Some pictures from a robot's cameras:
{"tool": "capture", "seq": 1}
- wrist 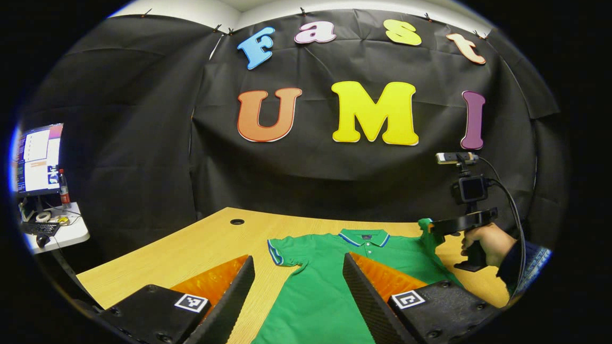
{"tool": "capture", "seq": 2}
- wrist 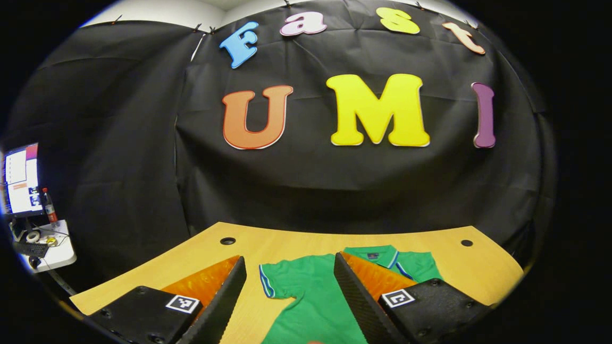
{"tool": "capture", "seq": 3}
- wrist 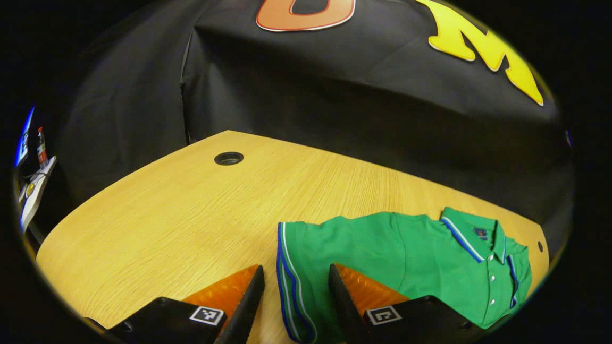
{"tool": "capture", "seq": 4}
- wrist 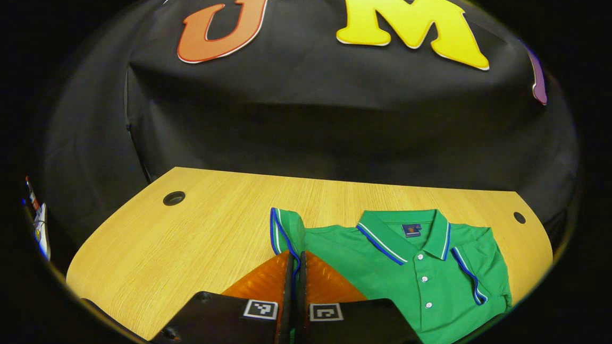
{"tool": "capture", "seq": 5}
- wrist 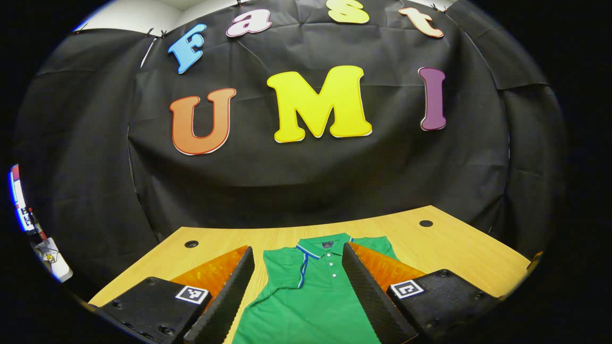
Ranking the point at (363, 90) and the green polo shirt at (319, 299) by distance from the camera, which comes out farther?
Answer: The point at (363, 90).
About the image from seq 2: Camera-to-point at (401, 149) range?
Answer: ~17.8 in.
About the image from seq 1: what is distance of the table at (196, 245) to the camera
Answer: ~13.4 in.
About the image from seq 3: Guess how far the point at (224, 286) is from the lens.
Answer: ~2.9 in.
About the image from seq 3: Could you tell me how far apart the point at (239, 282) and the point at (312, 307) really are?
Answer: ~2.4 in.
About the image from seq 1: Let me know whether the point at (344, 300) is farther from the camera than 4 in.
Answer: Yes.
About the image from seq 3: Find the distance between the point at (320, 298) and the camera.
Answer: ~3.9 in.
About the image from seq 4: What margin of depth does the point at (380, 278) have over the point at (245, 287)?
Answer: ~2.8 in.
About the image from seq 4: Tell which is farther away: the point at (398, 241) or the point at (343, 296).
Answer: The point at (398, 241).
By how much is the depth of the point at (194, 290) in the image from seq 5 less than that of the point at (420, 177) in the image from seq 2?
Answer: 15.5 in.
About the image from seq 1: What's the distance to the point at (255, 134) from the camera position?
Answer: ~26.1 in.
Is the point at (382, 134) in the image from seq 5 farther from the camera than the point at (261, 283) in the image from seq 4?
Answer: Yes.
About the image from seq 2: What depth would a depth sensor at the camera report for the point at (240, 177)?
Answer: ~24.5 in.
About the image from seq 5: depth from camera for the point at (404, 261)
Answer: ~12.9 in.
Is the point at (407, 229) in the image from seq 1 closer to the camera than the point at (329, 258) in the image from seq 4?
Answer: No.
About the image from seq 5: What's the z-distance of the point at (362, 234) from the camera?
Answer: ~20.0 in.
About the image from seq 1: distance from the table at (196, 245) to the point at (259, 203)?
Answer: ~14.7 in.
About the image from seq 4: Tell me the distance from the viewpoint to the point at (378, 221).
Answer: ~8.8 in.
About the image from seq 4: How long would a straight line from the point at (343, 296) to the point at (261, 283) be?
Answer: ~1.8 in.
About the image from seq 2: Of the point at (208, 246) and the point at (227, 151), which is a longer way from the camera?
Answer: The point at (227, 151).
